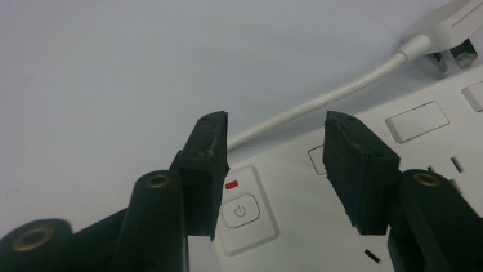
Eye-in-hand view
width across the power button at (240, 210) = 1.7 centimetres
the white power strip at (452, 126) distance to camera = 14.1 centimetres
